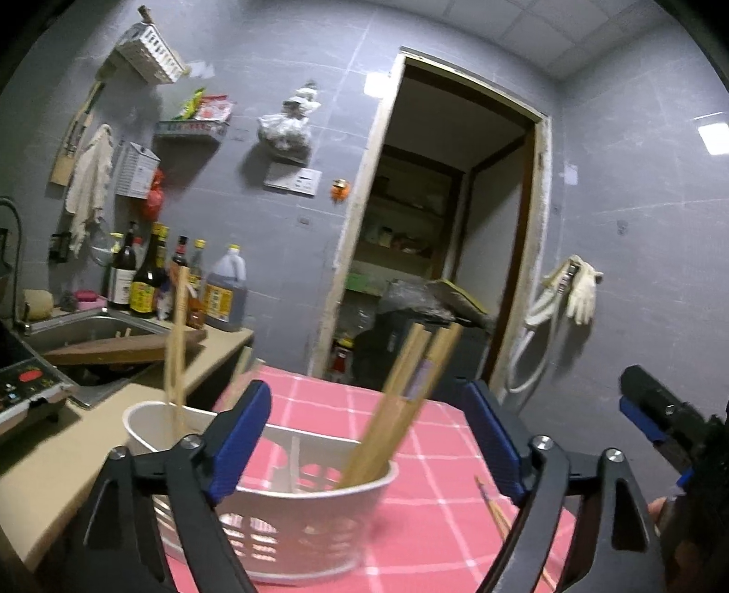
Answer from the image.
Measured from the camera, the white utensil holder near column 317, row 519 is 5.1 inches away.
In camera coordinates, the pink checked tablecloth near column 437, row 505 has a depth of 10.7 inches.
The distance between the lens and the spot at pixel column 269, row 347 is 34.6 inches.
Looking at the spot at pixel column 433, row 205 and the spot at pixel column 306, row 412, the camera sits closer to the spot at pixel column 306, row 412.
The estimated depth of the spot at pixel column 137, row 182 from the camera is 23.9 inches.
The distance separating the spot at pixel column 306, row 412 and the pink checked tablecloth near column 437, row 505 is roughly 9.8 inches.
Seen from the camera, the spot at pixel column 170, row 126 lies at a depth of 26.1 inches.
Between the spot at pixel column 453, row 500 and the spot at pixel column 344, row 543, the more distant from the lens is the spot at pixel column 453, row 500.
